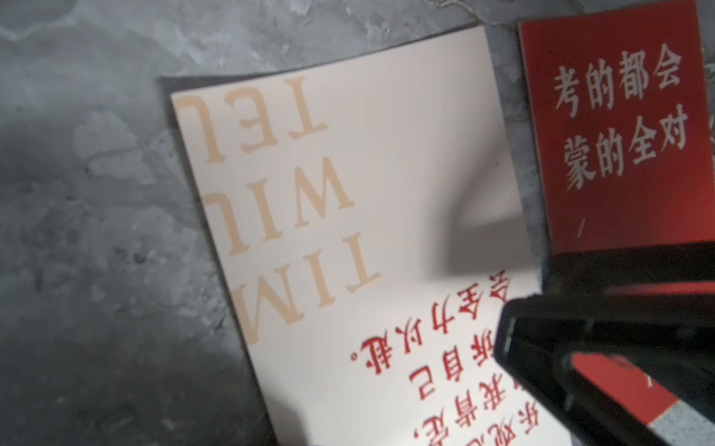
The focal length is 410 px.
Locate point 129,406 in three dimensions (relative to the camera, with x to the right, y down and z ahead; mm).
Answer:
(-48, 36, 78)

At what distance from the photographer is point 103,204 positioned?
77mm

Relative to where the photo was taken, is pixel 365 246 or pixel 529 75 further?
pixel 529 75

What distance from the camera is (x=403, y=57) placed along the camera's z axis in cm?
11.6

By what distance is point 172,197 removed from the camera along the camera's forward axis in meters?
0.08

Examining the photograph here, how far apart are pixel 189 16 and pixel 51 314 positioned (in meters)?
0.07

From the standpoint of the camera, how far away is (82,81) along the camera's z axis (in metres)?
0.08

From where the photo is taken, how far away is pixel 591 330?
0.294 ft

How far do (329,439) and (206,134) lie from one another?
0.08 m

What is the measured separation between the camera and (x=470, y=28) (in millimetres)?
129

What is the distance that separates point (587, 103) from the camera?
0.507 ft

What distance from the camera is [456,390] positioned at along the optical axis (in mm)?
123

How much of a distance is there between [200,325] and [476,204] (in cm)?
8.6

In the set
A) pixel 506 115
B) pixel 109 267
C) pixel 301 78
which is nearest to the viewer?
pixel 109 267

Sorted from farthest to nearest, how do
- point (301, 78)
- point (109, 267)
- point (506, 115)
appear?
point (506, 115) > point (301, 78) > point (109, 267)

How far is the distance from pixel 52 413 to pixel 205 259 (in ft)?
0.14

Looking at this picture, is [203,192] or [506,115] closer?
[203,192]

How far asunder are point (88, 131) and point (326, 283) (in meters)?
0.06

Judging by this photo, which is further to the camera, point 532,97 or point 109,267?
point 532,97

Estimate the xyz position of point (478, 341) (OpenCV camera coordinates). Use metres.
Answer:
(0.035, 0.034, 0.128)

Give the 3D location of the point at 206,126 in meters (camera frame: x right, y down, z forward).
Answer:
(-0.034, -0.020, 0.088)

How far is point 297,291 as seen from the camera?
9.8cm

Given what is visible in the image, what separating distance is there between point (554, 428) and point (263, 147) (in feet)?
0.42
